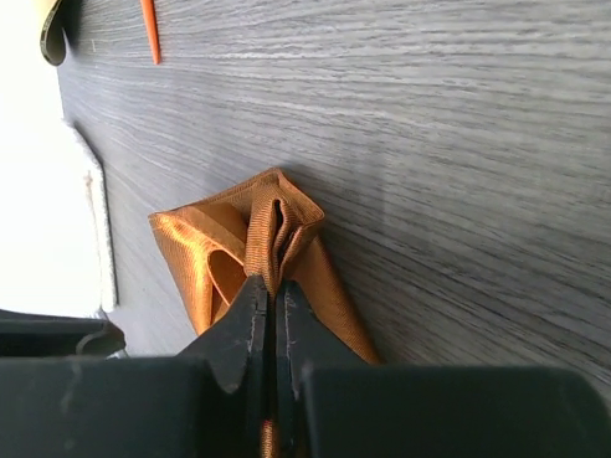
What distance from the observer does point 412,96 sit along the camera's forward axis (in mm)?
125

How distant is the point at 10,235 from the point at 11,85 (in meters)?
0.218

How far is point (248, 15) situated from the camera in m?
0.184

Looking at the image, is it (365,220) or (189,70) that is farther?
(189,70)

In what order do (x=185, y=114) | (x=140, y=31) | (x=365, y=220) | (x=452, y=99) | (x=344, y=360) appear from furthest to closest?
(x=140, y=31), (x=185, y=114), (x=365, y=220), (x=452, y=99), (x=344, y=360)

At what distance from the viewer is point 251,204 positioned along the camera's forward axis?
0.591ft

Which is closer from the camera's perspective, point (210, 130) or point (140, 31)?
point (210, 130)

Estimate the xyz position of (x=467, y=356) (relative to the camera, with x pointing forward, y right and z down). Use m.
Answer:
(0.125, 0.041, 0.033)

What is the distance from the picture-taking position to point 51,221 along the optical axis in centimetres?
72.4

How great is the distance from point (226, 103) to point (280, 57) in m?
0.050

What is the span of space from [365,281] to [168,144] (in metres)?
0.183

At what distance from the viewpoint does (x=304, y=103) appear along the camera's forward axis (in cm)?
16.5

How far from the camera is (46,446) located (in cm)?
3.0

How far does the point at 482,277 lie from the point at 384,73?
2.31 inches

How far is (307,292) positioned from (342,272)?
0.016m

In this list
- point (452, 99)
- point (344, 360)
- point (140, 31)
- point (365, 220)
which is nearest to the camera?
point (344, 360)

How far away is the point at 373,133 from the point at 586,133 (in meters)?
0.059

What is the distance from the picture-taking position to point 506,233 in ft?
0.359

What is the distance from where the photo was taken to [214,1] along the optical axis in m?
0.206

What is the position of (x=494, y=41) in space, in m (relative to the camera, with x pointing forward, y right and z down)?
(0.103, 0.040, -0.039)

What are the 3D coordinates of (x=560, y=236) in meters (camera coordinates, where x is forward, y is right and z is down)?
(0.099, 0.051, 0.001)

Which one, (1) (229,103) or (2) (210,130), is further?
(2) (210,130)

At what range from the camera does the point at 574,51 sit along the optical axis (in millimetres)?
90
